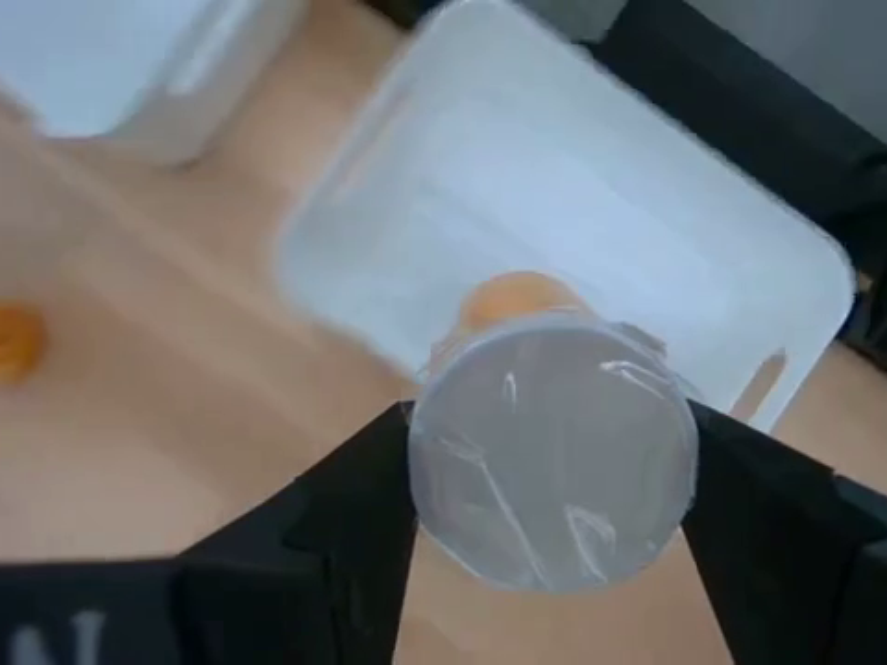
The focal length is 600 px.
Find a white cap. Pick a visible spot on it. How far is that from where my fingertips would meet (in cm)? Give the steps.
Where the fingertips would meet: at (541, 432), depth ≈ 10.9 cm
White cap: at (549, 449), depth ≈ 9.0 cm
Ahead = object depth - fingertip depth = 9.0 - 10.9 = -1.9 cm
Right of the fingertips ≈ -0.1 cm
Down from the fingertips ≈ 0.0 cm
Total distance = sqrt(ahead^2 + right^2 + down^2) = sqrt((-1.9)^2 + (-0.1)^2 + 0.0^2) = 1.9 cm
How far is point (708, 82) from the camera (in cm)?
30.3
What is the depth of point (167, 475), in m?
0.295
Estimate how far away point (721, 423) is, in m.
0.097
